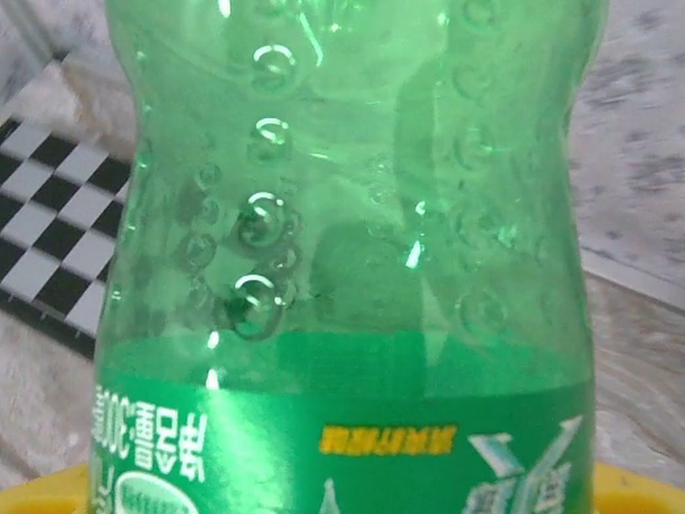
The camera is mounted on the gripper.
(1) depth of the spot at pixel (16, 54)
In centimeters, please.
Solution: roughly 66.0 centimeters
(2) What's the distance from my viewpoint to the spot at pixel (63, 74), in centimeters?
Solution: roughly 63.9 centimeters
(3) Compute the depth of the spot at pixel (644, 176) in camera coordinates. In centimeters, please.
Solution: roughly 39.7 centimeters
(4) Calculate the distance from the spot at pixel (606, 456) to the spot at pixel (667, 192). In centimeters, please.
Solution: roughly 20.6 centimeters
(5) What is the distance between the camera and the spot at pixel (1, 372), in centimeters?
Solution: roughly 44.6 centimeters
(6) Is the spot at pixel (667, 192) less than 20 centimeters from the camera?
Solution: nope
